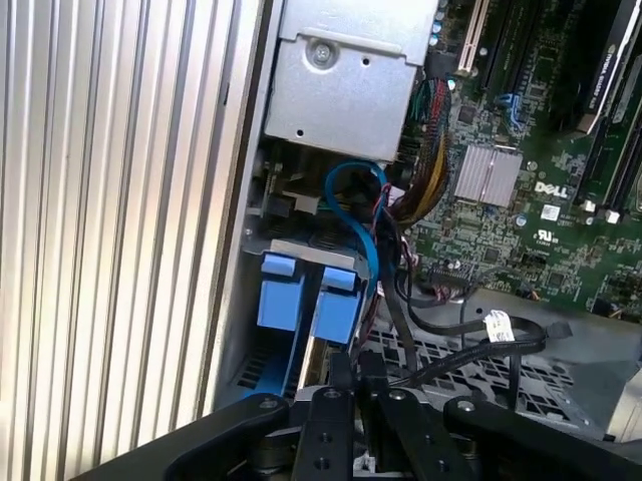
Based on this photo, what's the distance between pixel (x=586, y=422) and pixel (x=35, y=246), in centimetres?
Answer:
50.4 cm
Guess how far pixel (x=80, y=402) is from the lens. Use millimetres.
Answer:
423 mm
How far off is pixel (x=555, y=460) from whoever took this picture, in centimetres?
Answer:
8.2 cm
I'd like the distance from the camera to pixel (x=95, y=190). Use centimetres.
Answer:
37.6 cm
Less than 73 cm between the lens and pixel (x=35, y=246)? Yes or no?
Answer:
yes
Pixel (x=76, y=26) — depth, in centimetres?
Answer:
34.7 cm
